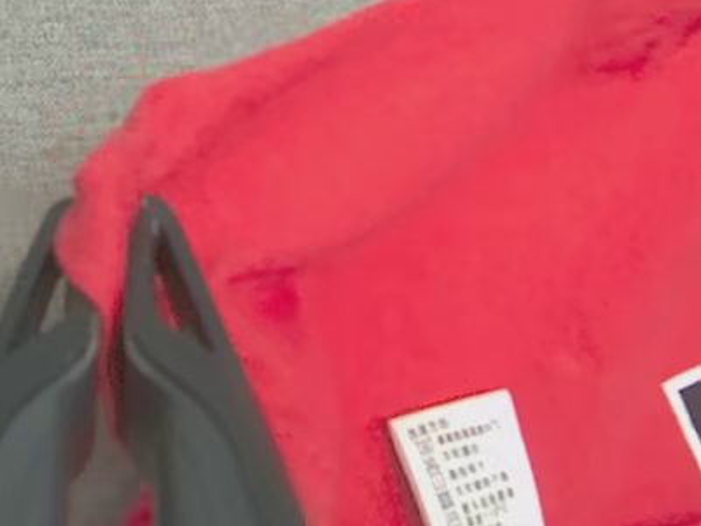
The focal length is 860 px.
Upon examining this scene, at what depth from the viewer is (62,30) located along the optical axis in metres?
0.14

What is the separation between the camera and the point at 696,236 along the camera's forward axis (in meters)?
0.20

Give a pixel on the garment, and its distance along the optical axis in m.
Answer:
(624,152), 0.202 m

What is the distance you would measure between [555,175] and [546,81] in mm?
20

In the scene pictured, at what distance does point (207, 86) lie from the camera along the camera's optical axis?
14.3 cm

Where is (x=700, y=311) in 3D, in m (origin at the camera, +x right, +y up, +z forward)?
(0.067, -0.009, 0.200)

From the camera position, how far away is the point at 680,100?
0.21 m

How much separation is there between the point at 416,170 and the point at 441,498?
5.7 centimetres

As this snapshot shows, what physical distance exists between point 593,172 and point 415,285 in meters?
0.05

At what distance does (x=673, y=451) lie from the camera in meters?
0.18

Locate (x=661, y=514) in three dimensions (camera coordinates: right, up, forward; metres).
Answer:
(0.053, -0.044, 0.179)

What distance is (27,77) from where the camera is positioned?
0.14 meters

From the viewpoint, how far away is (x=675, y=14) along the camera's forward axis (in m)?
0.22

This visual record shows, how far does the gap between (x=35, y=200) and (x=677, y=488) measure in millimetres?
128

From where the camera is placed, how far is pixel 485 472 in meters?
0.16
